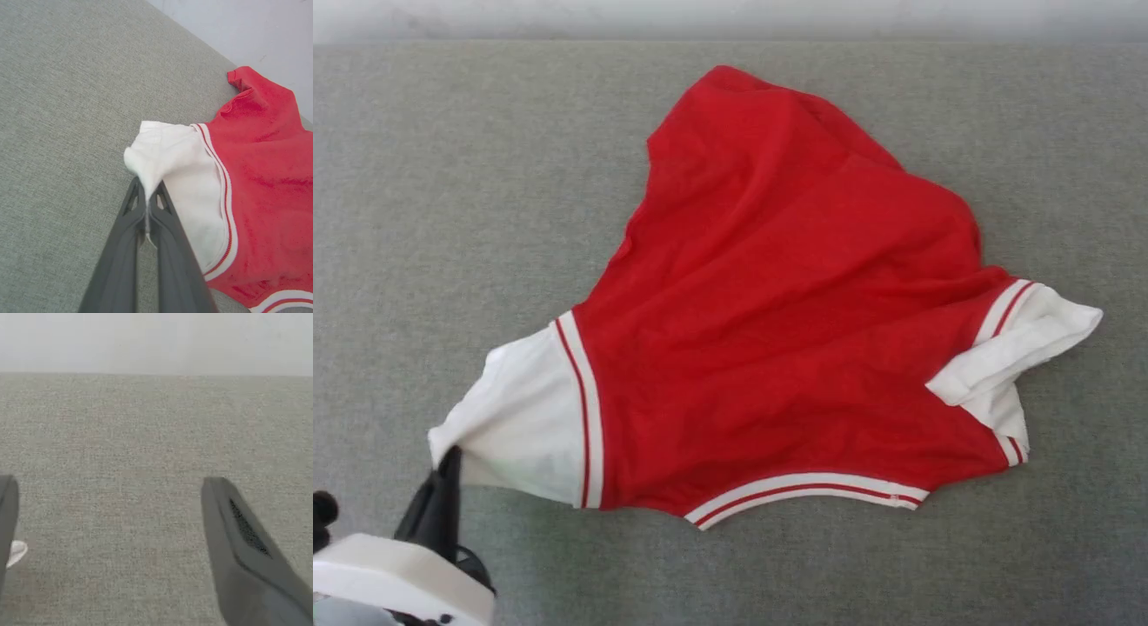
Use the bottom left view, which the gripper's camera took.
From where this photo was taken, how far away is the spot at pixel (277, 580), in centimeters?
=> Approximately 8.1 cm
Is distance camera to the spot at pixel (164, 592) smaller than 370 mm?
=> Yes
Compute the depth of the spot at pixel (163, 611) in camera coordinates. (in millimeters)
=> Approximately 220 mm
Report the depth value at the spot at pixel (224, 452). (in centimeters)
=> Approximately 32.3 cm
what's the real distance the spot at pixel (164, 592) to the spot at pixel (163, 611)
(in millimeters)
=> Approximately 10 mm
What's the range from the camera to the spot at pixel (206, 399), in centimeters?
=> Approximately 38.6 cm
